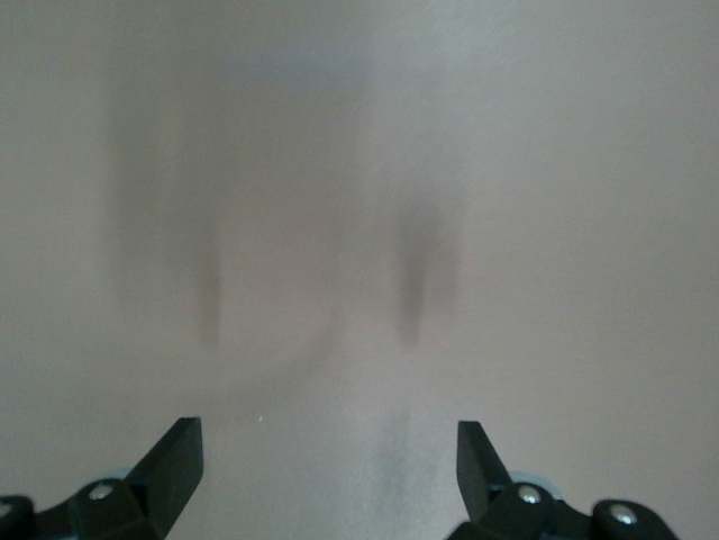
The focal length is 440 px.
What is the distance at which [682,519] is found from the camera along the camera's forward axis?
21.0 cm

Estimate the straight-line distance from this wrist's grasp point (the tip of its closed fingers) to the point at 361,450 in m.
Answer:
0.047

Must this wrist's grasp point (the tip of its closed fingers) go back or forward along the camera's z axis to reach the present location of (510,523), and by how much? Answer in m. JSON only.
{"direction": "back", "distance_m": 0.069}

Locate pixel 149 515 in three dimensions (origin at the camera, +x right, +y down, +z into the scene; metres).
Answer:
(-0.056, 0.064, 0.113)

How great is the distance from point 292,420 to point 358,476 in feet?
0.136

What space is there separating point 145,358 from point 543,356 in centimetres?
18.3

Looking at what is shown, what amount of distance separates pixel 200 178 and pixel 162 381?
94 mm

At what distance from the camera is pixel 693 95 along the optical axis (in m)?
0.195

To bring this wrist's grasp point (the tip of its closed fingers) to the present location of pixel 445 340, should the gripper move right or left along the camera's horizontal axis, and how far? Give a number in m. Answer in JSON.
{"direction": "right", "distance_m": 0.049}

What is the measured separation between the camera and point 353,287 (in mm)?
197

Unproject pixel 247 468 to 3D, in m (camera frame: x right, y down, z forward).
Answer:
(-0.053, 0.092, 0.202)

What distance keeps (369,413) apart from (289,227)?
93 mm

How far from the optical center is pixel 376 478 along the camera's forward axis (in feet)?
0.669

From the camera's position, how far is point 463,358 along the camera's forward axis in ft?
0.660

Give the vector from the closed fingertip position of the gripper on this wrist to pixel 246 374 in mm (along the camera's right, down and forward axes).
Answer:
(-42, -13, 35)

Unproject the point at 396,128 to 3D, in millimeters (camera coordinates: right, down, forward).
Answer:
(15, -63, 193)

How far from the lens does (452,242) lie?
0.197 metres

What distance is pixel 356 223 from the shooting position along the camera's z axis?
7.69 inches

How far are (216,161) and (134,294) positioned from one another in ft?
0.230

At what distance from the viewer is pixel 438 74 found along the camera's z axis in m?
0.192

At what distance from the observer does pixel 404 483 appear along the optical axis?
0.671ft

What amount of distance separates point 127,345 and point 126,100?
0.357 ft
